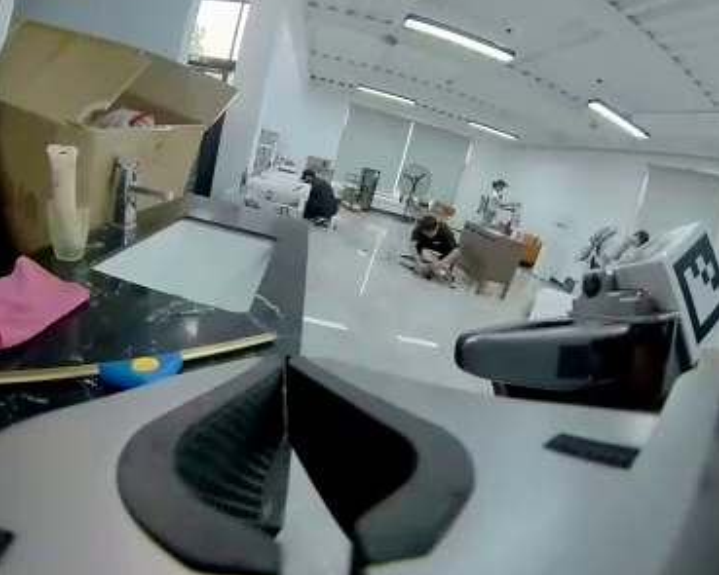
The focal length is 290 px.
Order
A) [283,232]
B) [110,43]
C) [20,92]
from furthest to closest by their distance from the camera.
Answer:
[283,232]
[110,43]
[20,92]

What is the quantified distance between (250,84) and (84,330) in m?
1.904

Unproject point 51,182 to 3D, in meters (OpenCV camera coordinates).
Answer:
(-0.449, -0.134, 0.262)

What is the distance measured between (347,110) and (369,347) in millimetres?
3637

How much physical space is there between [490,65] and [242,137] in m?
3.416

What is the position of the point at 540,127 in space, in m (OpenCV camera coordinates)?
(3.270, -2.499, 4.445)

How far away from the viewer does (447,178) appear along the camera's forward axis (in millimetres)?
4615

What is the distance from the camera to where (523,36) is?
7.523ft

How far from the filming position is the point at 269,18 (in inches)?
52.80

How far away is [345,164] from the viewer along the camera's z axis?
14.070ft

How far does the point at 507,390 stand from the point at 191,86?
4.028 ft

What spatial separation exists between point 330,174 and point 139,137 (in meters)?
3.865

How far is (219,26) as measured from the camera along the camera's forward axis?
97.85 inches

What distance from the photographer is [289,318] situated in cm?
47.0

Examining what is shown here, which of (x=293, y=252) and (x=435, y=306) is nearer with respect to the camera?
(x=293, y=252)

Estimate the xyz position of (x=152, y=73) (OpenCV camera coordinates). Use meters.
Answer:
(-0.759, -0.805, 0.732)

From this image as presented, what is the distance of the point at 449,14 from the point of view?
2240mm

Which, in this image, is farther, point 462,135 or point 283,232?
point 462,135

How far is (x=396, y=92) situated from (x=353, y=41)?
3.444ft

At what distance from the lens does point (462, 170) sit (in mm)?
4634

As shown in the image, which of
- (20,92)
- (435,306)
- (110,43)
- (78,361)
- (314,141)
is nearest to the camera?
(78,361)

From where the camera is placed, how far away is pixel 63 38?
29.4 centimetres

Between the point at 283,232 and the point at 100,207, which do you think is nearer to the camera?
the point at 100,207
